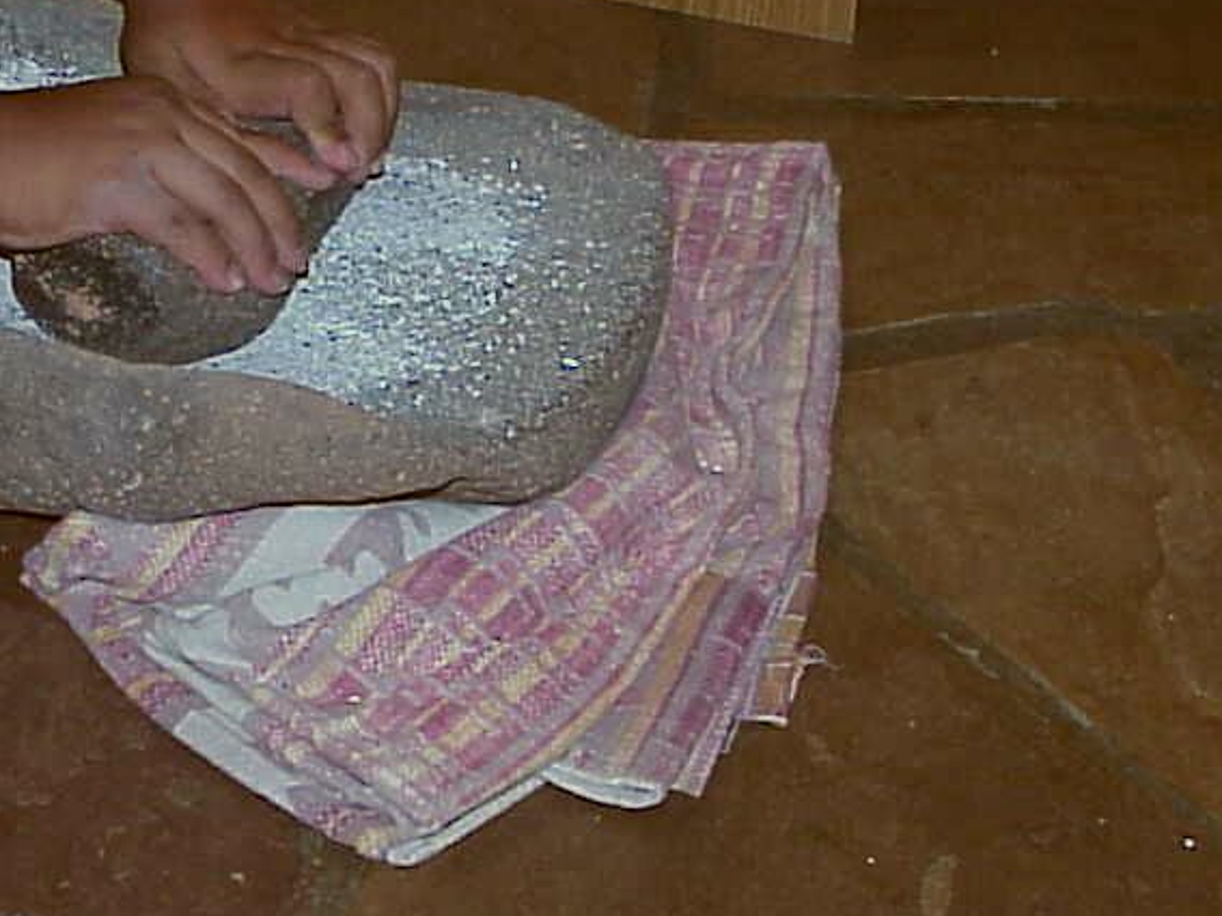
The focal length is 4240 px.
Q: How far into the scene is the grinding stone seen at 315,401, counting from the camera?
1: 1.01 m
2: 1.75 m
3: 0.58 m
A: 2
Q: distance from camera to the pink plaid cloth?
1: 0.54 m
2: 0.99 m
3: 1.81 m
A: 3
